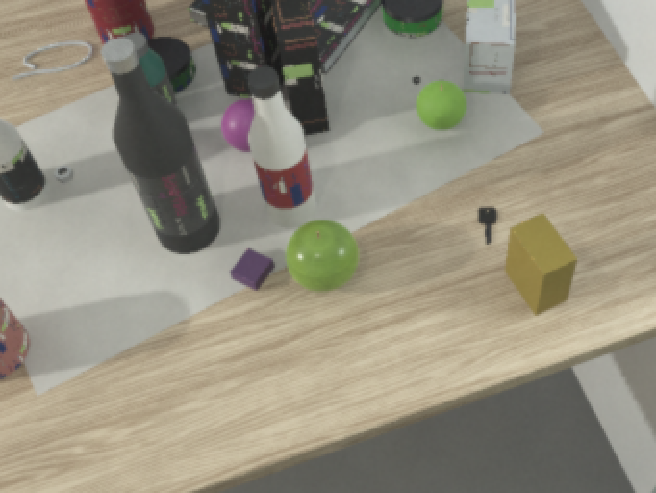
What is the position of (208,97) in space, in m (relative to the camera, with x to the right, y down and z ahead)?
(-0.158, -0.199, 1.209)

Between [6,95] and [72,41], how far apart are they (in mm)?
117

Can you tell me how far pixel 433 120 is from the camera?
110.8cm

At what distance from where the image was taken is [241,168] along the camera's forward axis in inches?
44.89

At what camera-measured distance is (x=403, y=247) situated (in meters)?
1.057

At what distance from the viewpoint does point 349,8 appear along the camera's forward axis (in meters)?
1.243

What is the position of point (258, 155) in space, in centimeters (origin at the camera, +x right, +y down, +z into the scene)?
(-7.4, -9.9, 97.5)

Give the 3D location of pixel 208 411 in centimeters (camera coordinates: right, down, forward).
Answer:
(-12.4, 17.2, 97.4)

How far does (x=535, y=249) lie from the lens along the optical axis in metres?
0.931

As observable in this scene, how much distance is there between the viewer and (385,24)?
124.2cm

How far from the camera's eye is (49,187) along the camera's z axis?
3.774 feet

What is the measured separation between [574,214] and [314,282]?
0.324m

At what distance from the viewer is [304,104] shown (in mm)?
1109

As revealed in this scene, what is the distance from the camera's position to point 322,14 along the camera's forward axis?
4.073ft
